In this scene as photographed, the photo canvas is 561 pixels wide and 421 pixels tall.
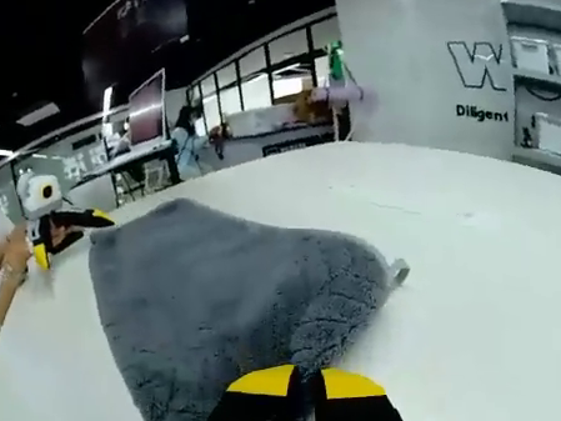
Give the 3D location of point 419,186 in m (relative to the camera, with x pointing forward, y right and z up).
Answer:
(0.413, 0.238, 0.047)

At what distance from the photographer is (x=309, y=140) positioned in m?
2.523

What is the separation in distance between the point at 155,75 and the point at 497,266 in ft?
3.103

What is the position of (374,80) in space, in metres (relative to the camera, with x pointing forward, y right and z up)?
(2.333, 0.904, 1.348)

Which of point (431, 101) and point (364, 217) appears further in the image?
point (431, 101)

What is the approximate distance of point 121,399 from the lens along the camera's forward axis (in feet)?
0.372

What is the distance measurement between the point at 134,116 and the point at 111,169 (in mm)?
368

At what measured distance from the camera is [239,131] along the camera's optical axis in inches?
95.54

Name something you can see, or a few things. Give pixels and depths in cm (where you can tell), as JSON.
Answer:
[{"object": "towel", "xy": [236, 297]}, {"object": "small loop tag", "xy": [399, 270], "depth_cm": 18.3}]

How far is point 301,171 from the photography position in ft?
2.016

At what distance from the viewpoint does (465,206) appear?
0.309 meters

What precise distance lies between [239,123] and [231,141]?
0.208m

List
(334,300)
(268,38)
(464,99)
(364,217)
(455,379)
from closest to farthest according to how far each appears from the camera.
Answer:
(455,379), (334,300), (364,217), (464,99), (268,38)

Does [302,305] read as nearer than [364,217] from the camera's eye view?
Yes

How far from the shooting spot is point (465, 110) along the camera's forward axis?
1.851 meters

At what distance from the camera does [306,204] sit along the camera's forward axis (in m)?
0.395

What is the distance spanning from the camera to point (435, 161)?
601mm

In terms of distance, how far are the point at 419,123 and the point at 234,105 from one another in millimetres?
4076
